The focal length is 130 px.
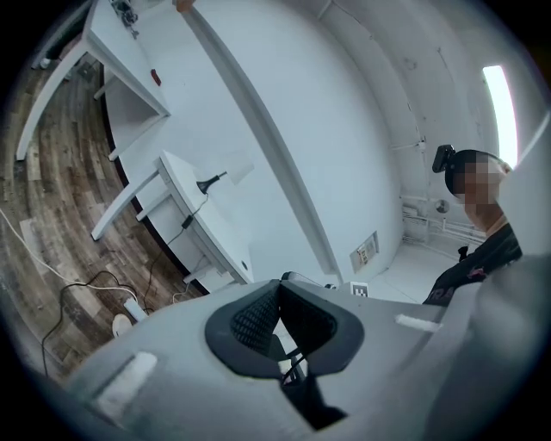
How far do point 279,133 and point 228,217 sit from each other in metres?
0.826

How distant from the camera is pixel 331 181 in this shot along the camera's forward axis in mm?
1176

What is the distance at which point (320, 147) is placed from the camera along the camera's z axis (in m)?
1.080

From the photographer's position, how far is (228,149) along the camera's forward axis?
3.282 feet

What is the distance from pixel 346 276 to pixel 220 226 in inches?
63.58

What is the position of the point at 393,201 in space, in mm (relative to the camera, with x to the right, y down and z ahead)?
(1736, -221, 1551)

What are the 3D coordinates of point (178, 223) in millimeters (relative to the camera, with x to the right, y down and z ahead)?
(-860, 66, 982)

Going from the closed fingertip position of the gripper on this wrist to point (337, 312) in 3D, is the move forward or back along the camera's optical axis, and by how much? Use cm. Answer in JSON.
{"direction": "back", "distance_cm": 5.3}

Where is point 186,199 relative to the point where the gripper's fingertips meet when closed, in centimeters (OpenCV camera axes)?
(-39.4, -12.4, 37.9)

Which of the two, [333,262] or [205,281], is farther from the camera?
[333,262]

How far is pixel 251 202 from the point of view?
1142mm

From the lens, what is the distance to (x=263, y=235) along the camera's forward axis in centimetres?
122.8

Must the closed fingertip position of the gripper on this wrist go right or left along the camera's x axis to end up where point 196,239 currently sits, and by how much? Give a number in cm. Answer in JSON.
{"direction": "left", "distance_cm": 40.2}

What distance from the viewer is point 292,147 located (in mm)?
1003

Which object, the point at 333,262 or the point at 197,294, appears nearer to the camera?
the point at 197,294

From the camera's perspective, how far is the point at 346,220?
4.299ft

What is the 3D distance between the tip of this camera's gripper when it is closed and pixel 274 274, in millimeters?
1356

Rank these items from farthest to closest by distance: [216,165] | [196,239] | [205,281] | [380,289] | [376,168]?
[380,289], [376,168], [205,281], [216,165], [196,239]

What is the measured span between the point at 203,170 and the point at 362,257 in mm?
2096

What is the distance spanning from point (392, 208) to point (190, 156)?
2.539 m

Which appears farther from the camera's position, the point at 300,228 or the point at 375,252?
the point at 375,252

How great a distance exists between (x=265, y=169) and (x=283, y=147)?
0.804ft

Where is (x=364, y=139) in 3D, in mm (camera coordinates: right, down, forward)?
(1013, -882, 1217)

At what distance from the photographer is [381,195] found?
1.440 m

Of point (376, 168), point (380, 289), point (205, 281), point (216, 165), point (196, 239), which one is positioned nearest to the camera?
point (196, 239)

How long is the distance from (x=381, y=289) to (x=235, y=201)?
7.761ft

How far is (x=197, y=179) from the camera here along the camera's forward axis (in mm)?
759
